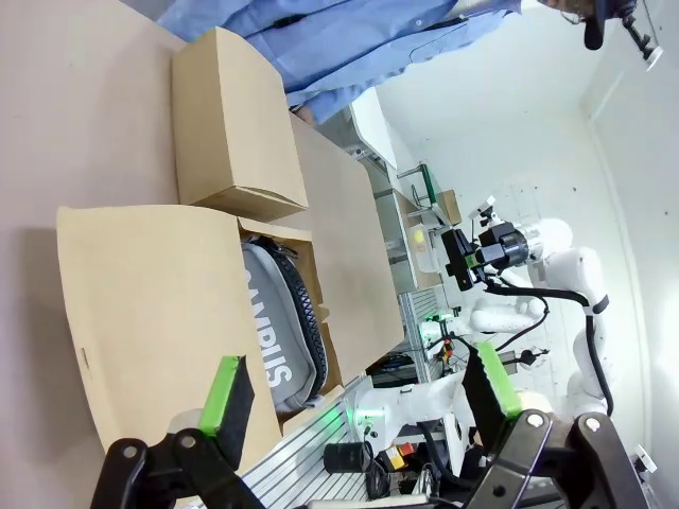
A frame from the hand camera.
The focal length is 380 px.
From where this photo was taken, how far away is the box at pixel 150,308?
10.8 in
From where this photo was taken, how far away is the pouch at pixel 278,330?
17.8 in
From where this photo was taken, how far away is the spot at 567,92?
104.4 in
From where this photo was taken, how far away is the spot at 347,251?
36.4 in
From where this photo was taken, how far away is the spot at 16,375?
8.3 in
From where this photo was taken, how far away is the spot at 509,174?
122.8 in
